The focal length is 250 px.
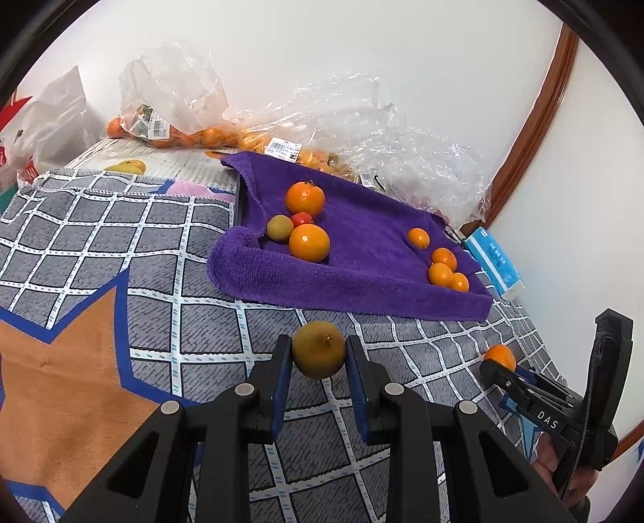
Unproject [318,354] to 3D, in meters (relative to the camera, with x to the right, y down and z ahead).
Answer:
(0.001, 0.033, 0.106)

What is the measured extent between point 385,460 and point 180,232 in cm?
21.5

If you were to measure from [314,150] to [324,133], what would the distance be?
39 mm

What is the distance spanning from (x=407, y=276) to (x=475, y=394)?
15.4 centimetres

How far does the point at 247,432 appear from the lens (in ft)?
0.210

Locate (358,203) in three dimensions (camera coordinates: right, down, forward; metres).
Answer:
(0.062, -0.115, 0.359)

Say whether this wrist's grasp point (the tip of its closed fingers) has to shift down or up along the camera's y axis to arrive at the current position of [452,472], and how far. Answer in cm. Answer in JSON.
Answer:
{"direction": "down", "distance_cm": 2.3}

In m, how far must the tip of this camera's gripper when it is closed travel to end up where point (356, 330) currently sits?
0.062

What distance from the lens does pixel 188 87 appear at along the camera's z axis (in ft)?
0.676

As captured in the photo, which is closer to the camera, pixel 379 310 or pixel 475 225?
pixel 379 310

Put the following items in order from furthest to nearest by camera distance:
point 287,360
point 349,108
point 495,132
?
point 495,132 > point 349,108 > point 287,360

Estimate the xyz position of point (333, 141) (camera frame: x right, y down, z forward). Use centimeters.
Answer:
(2.9, -25.1, 39.9)

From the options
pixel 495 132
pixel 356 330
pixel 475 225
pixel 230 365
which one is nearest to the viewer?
pixel 230 365

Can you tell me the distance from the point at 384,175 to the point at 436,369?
34.5 centimetres

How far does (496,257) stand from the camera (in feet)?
1.344

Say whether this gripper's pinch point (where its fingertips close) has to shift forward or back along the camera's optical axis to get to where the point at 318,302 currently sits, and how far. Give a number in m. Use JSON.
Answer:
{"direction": "forward", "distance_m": 0.045}

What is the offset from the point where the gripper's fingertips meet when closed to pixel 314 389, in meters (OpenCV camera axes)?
(-0.001, 0.028, 0.003)

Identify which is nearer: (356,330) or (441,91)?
(356,330)

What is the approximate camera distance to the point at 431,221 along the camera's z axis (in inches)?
15.42

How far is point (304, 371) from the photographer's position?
11.0 cm

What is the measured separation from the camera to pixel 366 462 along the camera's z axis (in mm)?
108

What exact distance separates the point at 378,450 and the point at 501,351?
165 mm

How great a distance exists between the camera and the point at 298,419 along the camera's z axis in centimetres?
11.6

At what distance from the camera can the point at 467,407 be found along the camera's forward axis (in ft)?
0.208

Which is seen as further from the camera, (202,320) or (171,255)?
(171,255)

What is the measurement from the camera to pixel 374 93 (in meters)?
0.328

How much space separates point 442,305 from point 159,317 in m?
0.248
